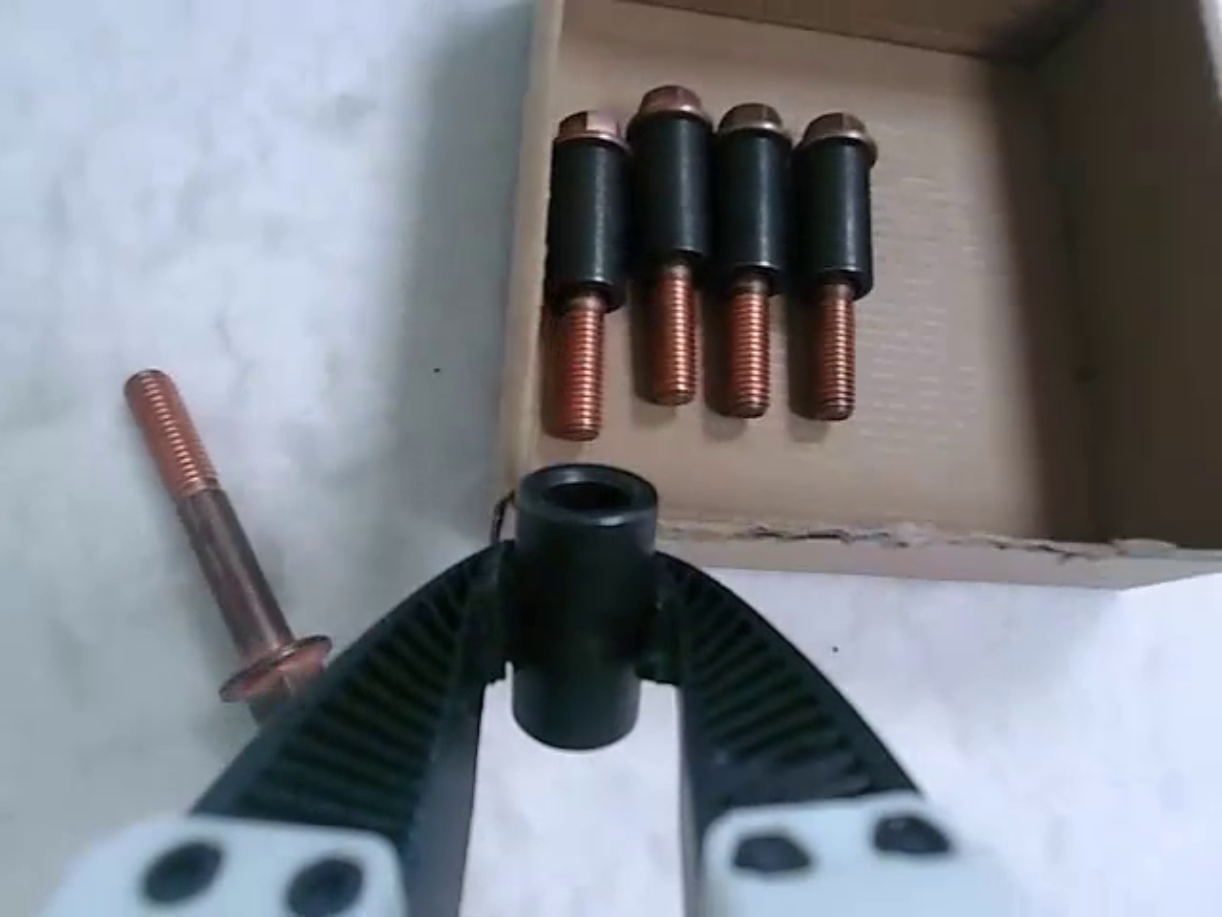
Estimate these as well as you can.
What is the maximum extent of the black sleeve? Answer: Probably 43 mm.
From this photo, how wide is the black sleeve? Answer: Somewhere near 23 mm.
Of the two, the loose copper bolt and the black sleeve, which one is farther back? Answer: The loose copper bolt, I'd say.
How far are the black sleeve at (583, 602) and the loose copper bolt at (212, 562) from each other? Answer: Approximately 91 mm.
